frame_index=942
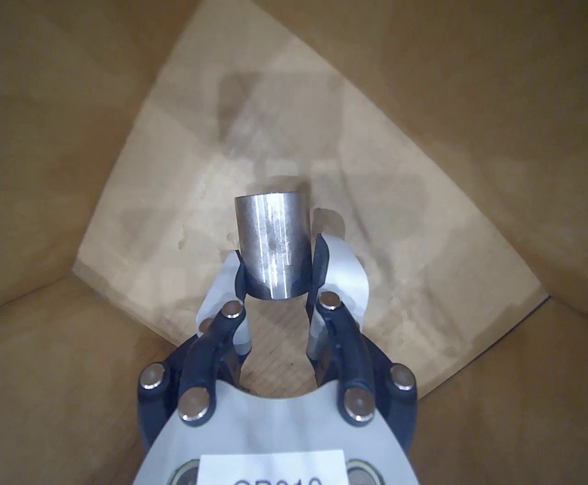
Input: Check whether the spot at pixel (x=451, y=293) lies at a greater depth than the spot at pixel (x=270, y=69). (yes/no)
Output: yes
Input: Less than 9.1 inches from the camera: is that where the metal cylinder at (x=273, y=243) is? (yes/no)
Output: yes
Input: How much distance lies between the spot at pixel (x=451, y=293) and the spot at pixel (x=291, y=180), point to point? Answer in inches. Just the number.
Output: 5.1
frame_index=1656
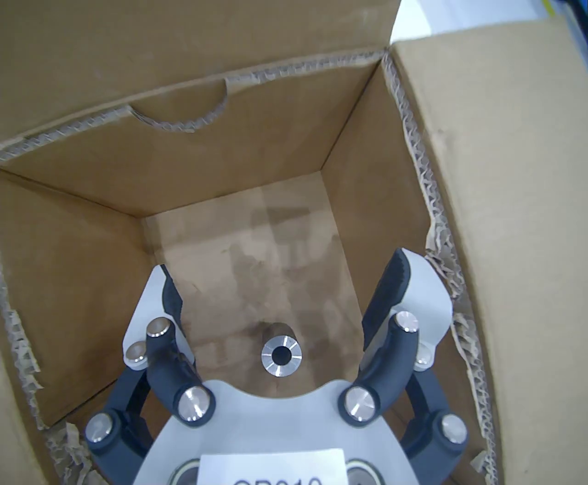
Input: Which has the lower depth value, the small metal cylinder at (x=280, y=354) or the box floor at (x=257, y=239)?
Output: small metal cylinder
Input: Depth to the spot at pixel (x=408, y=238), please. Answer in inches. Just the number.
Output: 5.4
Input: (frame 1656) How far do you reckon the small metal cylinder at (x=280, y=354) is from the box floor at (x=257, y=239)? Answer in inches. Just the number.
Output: 4.7
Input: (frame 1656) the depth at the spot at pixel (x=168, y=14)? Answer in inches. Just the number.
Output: 2.9
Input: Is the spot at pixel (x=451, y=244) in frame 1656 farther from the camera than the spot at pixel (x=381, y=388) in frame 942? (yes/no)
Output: yes
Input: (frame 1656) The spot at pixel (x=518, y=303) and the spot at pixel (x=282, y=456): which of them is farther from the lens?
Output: spot at pixel (x=518, y=303)
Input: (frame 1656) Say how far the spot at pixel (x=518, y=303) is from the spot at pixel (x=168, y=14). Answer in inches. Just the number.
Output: 7.9
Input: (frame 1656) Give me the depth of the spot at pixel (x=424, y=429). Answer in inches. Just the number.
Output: 2.6
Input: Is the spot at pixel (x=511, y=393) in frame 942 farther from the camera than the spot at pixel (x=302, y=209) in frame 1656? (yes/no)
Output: no
